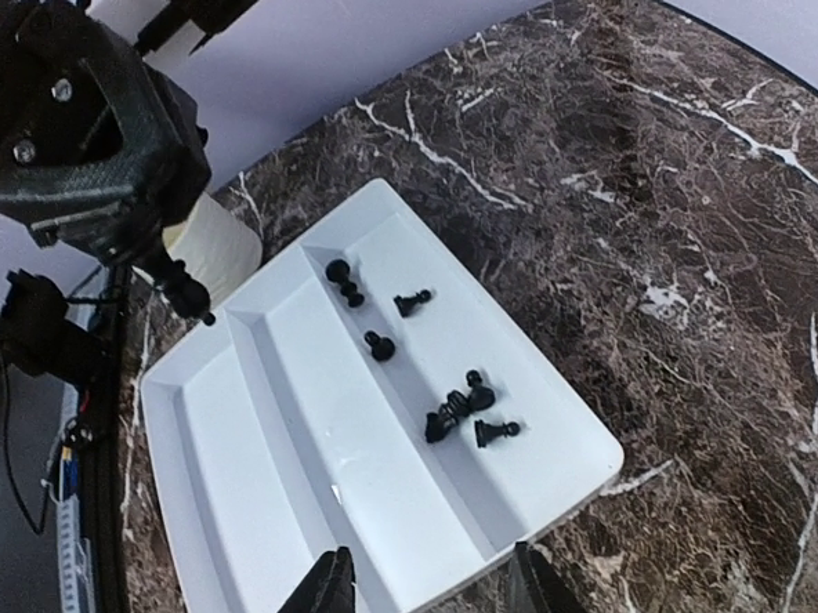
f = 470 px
If I wanted my jaws lined up with the black pawn located at [382, 345], how far would I slide sideways? Give it in centimeters. Count right as positive.

-3.2

How far are you from the white tray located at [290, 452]? Measure from the fingertips. Give it in centimeters.

22.2

How much more must the gripper move forward for its fingers to be level with the black pawn located at [382, 345]? Give it in centimeters.

21.1

